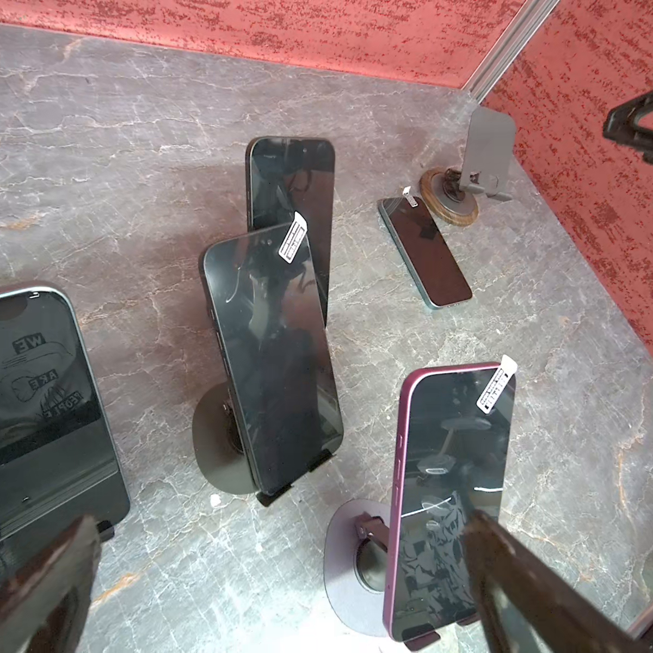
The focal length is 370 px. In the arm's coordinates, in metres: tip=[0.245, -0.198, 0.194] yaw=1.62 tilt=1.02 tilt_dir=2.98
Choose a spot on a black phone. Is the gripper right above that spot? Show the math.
Black phone: at (291, 186)
Spot straight below the gripper: (190, 544)
Gap right in the image ≈ 0.032 m
Gap up in the image ≈ 0.204 m
Image right, in the arm's axes = (cos(yaw), sin(yaw)) = (cos(1.62), sin(1.62)) = (-0.049, 0.999)
Image up, in the arm's axes = (-sin(yaw), cos(yaw)) = (-0.999, -0.049)
Move = gap right × image right + gap up × image up = 0.032 × (-0.049, 0.999) + 0.204 × (-0.999, -0.049) = (-0.205, 0.022) m
New position = tip + move = (0.245, -0.198) + (-0.205, 0.022) = (0.040, -0.176) m
Distance to move = √((-0.205)² + 0.022²) = 0.206 m
Lined up (within 0.02 m)? 0.206 ≥ 0.02, so no
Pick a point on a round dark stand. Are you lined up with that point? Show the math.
Round dark stand: at (215, 447)
Spot straight below the gripper: (190, 544)
Gap right in the image ≈ 0.011 m
Gap up in the image ≈ 0.061 m
Image right, in the arm's axes = (cos(yaw), sin(yaw)) = (cos(1.62), sin(1.62)) = (-0.049, 0.999)
Image up, in the arm's axes = (-sin(yaw), cos(yaw)) = (-0.999, -0.049)
Move = gap right × image right + gap up × image up = 0.011 × (-0.049, 0.999) + 0.061 × (-0.999, -0.049) = (-0.061, 0.008) m
New position = tip + move = (0.245, -0.198) + (-0.061, 0.008) = (0.184, -0.190) m
Distance to move = √((-0.061)² + 0.008²) = 0.062 m
Lined up (within 0.02 m)? 0.062 ≥ 0.02, so no
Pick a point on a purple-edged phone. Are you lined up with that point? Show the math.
Purple-edged phone: at (453, 497)
Spot straight below the gripper: (190, 544)
Gap right in the image ≈ 0.124 m
Gap up in the image ≈ 0.020 m
Image right, in the arm's axes = (cos(yaw), sin(yaw)) = (cos(1.62), sin(1.62)) = (-0.049, 0.999)
Image up, in the arm's axes = (-sin(yaw), cos(yaw)) = (-0.999, -0.049)
Move = gap right × image right + gap up × image up = 0.124 × (-0.049, 0.999) + 0.020 × (-0.999, -0.049) = (-0.026, 0.123) m
New position = tip + move = (0.245, -0.198) + (-0.026, 0.123) = (0.219, -0.075) m
Distance to move = √((-0.026)² + 0.123²) = 0.126 m
Lined up (within 0.02 m)? 0.126 ≥ 0.02, so no
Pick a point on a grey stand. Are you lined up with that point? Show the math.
Grey stand: at (353, 570)
Spot straight below the gripper: (190, 544)
Gap right in the image ≈ 0.122 m
Gap up in the image ≈ -0.016 m
Image right, in the arm's axes = (cos(yaw), sin(yaw)) = (cos(1.62), sin(1.62)) = (-0.049, 0.999)
Image up, in the arm's axes = (-sin(yaw), cos(yaw)) = (-0.999, -0.049)
Move = gap right × image right + gap up × image up = 0.122 × (-0.049, 0.999) + (-0.016) × (-0.999, -0.049) = (0.010, 0.123) m
New position = tip + move = (0.245, -0.198) + (0.010, 0.123) = (0.255, -0.075) m
Distance to move = √(0.010² + 0.123²) = 0.123 m
Lined up (within 0.02 m)? 0.123 ≥ 0.02, so no
